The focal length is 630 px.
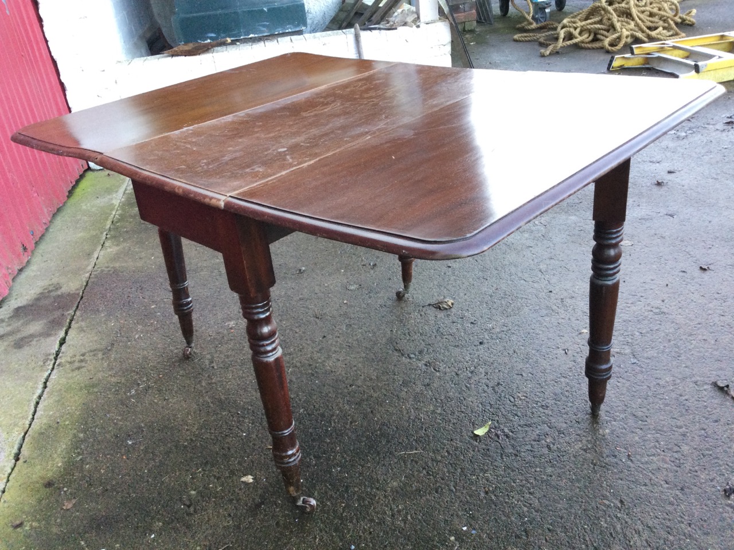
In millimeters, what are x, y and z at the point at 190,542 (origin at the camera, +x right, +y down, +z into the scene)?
(-456, 689, 1613)

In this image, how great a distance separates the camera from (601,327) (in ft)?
5.74

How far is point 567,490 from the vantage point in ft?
5.47

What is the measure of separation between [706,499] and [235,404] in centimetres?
141

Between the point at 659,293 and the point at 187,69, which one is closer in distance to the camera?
the point at 659,293

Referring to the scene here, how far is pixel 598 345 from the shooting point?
178cm

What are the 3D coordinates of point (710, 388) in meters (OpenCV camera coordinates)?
(1.07, 0.35, 1.96)

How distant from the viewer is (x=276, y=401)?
152cm

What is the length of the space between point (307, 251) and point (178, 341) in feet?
2.87

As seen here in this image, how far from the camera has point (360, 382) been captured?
7.09ft

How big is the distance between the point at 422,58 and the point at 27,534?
12.9 ft

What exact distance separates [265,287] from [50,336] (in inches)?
62.7

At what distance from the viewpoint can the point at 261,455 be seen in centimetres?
188

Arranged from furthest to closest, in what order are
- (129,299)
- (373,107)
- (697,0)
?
(697,0)
(129,299)
(373,107)

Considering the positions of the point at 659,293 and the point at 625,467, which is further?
the point at 659,293

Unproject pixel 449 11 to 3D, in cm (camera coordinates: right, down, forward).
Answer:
(64, -204, 485)

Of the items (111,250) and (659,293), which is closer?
(659,293)

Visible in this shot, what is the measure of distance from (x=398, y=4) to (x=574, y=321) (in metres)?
3.60

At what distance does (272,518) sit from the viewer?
166 centimetres

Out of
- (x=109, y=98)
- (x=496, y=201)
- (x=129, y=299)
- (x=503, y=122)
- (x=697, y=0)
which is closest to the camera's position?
(x=496, y=201)

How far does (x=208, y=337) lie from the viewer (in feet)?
8.14

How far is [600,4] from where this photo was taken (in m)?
6.10

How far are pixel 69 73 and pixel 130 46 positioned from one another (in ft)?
3.18
